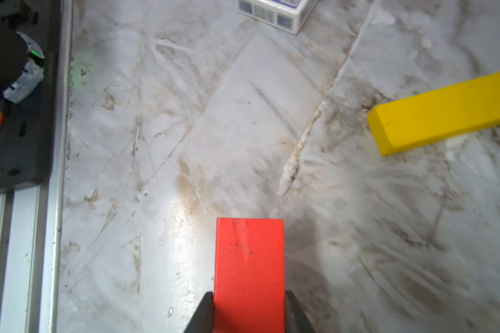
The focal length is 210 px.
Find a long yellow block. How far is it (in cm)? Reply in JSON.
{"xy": [471, 106], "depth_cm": 13.1}
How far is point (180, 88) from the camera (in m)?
0.175
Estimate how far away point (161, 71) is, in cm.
18.1
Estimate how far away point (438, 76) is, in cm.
15.4
